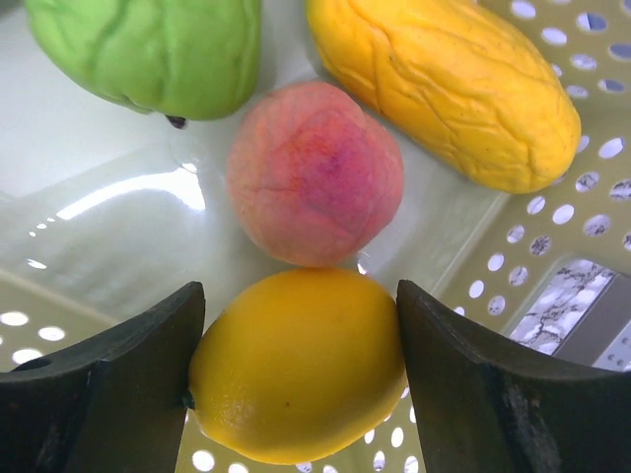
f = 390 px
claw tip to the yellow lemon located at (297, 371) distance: 45 mm
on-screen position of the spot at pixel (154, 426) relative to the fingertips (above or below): below
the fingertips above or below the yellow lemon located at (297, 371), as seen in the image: above
